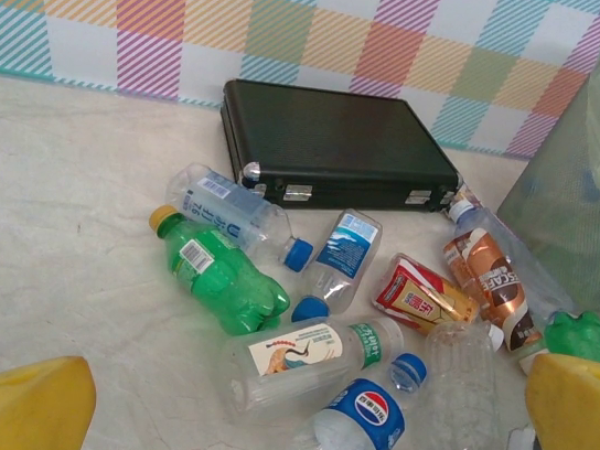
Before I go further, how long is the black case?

12.0 inches

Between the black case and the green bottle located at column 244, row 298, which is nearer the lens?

The green bottle

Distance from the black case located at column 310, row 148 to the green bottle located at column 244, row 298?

9.1 inches

